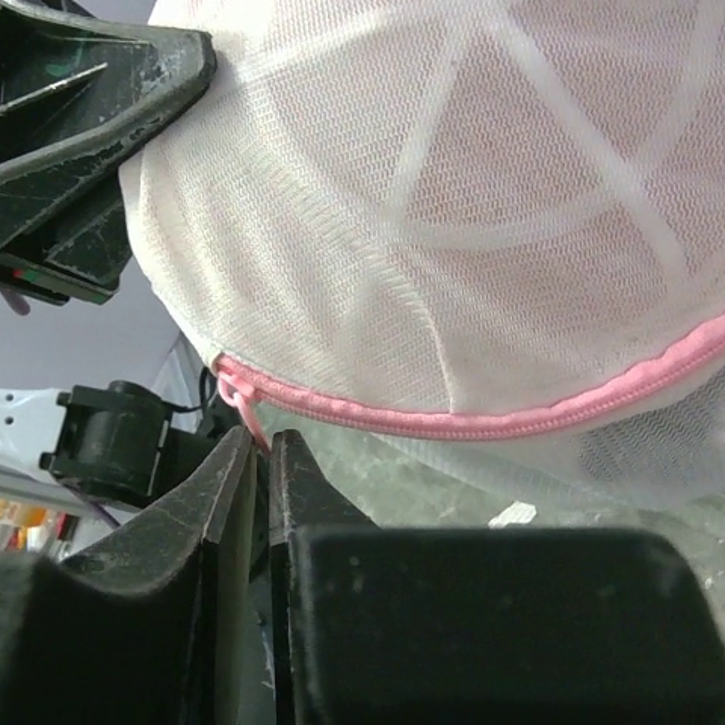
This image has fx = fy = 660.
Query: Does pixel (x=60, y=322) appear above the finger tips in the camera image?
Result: yes
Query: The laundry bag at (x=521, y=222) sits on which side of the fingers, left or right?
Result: right
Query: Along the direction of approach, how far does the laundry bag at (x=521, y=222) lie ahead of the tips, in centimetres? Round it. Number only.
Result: 1
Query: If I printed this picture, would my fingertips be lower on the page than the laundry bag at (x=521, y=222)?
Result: yes
